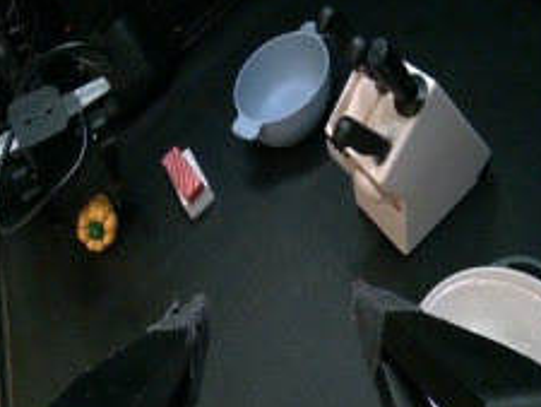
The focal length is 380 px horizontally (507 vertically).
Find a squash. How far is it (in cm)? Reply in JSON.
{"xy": [99, 222], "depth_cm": 49.0}
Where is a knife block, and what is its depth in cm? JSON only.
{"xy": [436, 157], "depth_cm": 30.5}
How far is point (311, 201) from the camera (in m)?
0.433
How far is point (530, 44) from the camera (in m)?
0.421
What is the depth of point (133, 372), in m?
0.091
